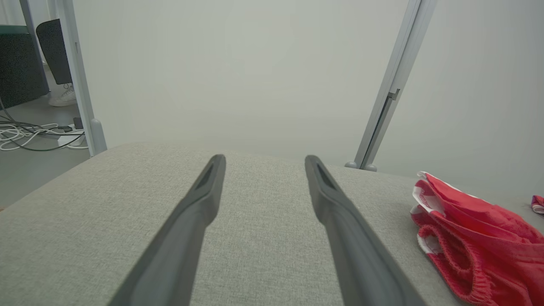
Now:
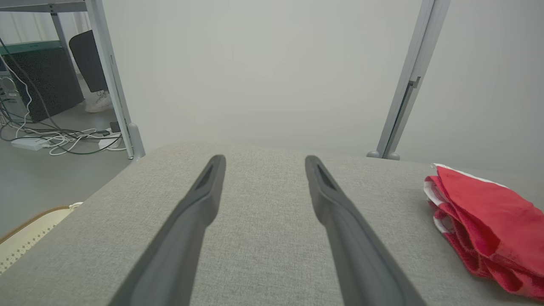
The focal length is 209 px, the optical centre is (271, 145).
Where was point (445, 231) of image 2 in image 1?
[429, 251]
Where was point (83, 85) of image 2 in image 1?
[49, 76]
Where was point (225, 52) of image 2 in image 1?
[202, 48]
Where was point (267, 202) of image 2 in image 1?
[231, 214]
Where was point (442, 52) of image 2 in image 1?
[421, 66]
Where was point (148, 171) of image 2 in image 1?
[94, 172]
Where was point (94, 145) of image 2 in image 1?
[53, 142]
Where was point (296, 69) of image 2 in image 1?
[277, 72]
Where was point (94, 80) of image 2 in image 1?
[59, 71]
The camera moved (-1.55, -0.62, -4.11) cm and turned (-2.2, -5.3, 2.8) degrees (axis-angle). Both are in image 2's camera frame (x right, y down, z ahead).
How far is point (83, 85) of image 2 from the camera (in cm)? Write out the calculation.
In image 1: (49, 76)
Lens distortion: too large to triangulate
Depth ≈ 182.9 cm
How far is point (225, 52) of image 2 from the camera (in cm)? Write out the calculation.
In image 1: (202, 48)
Lens distortion: small
With the camera's turn undone = (202, 48) rotated by (2.2, 5.3, -2.8) degrees = (217, 44)
Disparity in x = 217 - 225 = -8 px, too small to triangulate
Depth ≈ 68.2 cm
